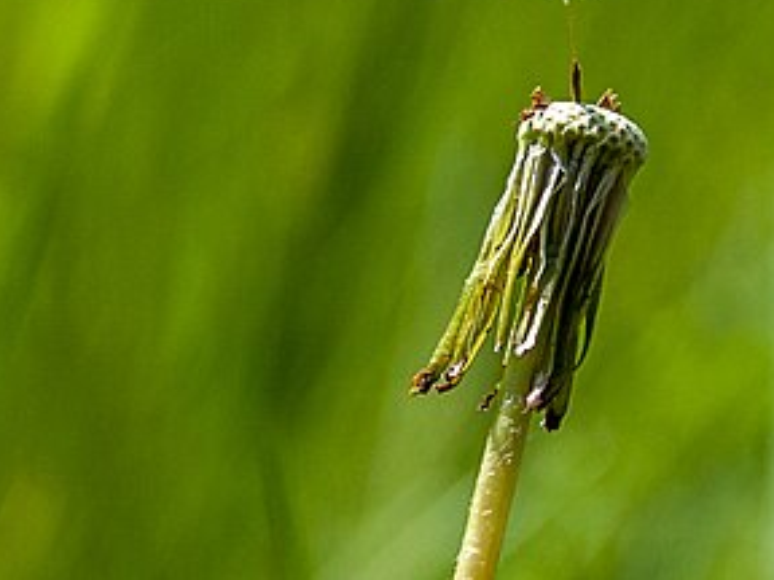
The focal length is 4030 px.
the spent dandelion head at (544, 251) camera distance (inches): 10.2
